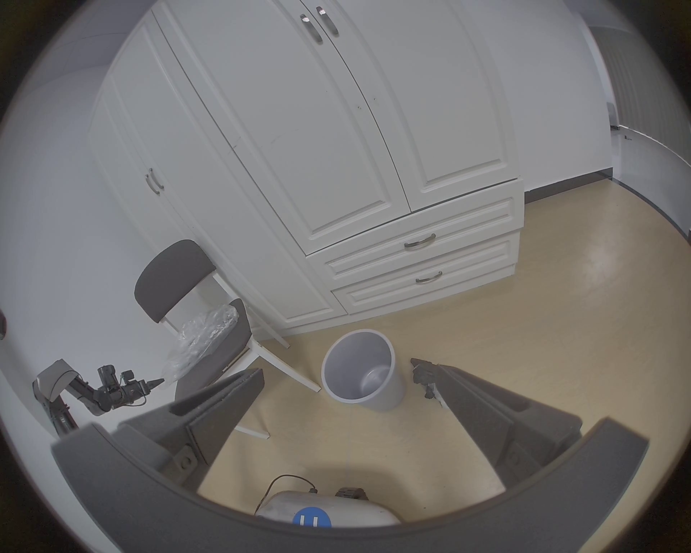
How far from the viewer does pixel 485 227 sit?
0.526 m

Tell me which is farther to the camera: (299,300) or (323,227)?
(299,300)

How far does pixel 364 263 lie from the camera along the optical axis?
2.225ft

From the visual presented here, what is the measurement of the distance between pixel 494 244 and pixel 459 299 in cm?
27.7

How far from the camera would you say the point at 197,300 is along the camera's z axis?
3.099 feet

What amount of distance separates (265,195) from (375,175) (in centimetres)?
34.7

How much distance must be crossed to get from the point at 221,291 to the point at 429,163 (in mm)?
1055

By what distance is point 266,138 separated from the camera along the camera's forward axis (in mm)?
431

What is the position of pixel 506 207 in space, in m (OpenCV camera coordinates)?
(0.530, -0.228, 0.472)

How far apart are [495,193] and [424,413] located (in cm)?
73.1

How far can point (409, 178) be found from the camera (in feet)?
1.585

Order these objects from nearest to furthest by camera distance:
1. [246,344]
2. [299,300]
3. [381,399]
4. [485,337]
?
[381,399] → [246,344] → [485,337] → [299,300]

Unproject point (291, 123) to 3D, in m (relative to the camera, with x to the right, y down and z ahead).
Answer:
(-0.145, -0.412, 0.405)

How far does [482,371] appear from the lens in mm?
494

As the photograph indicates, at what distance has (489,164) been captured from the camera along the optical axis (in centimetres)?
41.5

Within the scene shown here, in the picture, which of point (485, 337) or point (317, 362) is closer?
point (485, 337)

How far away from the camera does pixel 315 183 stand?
1.691ft

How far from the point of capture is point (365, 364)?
662 mm

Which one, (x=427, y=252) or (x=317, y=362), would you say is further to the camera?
(x=317, y=362)

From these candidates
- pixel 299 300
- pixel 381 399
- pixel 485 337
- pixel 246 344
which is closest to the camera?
pixel 381 399

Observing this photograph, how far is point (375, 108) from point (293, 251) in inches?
20.74

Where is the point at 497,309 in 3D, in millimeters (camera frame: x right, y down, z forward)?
(607, 131, 609)

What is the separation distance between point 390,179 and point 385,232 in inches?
6.56
